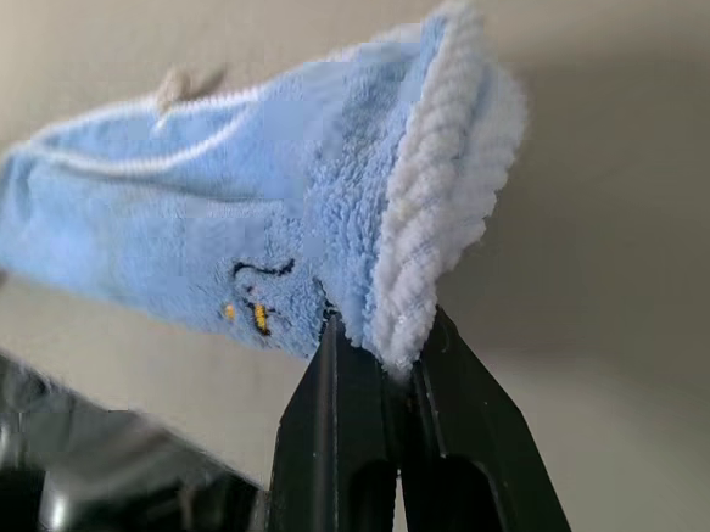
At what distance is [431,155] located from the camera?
0.071 m

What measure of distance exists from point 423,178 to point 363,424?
3.5 cm

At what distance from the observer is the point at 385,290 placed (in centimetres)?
6.8

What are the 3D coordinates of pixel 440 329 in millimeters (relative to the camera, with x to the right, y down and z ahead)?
(12, 9, 70)

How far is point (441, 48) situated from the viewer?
0.272 ft

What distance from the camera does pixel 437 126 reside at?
2.90 inches

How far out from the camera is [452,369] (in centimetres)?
6.6

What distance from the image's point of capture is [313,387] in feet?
0.210

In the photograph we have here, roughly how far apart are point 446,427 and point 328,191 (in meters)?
0.043

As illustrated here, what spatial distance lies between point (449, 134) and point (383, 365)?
3.6 centimetres

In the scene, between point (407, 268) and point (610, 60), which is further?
point (610, 60)

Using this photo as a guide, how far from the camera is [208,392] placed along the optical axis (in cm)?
20.7

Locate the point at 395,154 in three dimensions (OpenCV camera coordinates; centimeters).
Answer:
(0.6, -1.8, 7.6)

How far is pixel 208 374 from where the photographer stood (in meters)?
0.205

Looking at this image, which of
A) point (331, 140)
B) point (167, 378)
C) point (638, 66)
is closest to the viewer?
point (331, 140)

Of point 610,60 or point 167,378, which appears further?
point 167,378

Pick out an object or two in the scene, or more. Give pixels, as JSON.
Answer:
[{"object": "small dark drawing", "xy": [257, 309]}]
